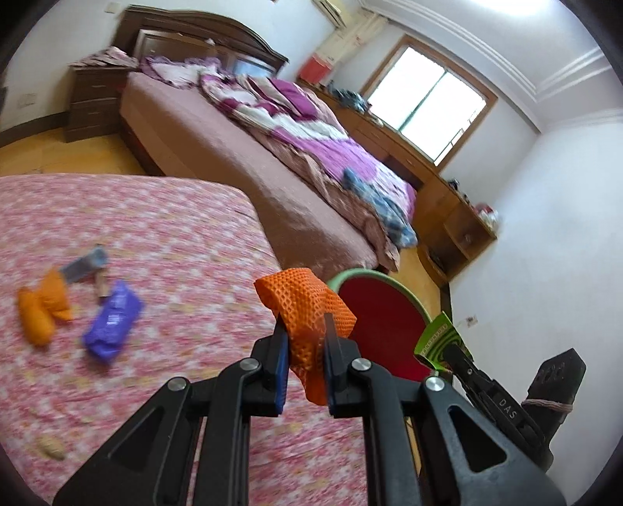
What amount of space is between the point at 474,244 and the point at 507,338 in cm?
139.4

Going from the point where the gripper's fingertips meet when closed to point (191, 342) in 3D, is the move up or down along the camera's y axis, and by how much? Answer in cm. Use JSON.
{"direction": "down", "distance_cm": 4.4}

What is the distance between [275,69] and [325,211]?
2645 mm

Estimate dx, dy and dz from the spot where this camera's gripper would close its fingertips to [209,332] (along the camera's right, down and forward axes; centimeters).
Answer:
(-9.6, 3.8, 8.0)

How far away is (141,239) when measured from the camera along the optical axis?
229mm

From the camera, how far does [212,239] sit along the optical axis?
11.65 inches

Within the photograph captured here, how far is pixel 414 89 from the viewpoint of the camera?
255.7 cm

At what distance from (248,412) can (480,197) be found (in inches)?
137.84

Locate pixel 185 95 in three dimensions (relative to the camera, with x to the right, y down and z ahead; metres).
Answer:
(-0.707, -0.934, 1.007)

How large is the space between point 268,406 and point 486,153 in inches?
140.38

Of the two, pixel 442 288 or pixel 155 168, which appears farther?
pixel 442 288

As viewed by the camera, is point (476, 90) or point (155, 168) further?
point (476, 90)

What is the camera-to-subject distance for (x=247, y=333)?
0.233m

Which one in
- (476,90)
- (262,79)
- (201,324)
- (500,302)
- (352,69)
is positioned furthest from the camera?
(352,69)

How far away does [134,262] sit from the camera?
0.208 metres

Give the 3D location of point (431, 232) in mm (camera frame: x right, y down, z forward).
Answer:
(1399, -280, 2476)

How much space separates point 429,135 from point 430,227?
1431 millimetres

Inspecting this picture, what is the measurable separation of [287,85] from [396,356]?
67.90 inches

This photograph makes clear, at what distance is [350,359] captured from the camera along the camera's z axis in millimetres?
84

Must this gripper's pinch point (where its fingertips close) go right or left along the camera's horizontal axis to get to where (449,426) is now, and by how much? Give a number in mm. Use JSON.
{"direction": "right", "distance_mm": 39}

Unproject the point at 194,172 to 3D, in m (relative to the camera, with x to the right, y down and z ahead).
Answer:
(-0.457, -0.340, 0.834)

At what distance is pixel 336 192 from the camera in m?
0.800

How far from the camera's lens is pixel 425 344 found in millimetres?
218

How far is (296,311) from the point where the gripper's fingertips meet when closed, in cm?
2.7

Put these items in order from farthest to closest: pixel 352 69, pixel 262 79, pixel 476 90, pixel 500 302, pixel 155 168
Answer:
pixel 352 69 > pixel 476 90 > pixel 262 79 > pixel 500 302 > pixel 155 168

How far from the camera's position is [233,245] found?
30.9 centimetres

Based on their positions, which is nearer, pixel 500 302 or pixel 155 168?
pixel 155 168
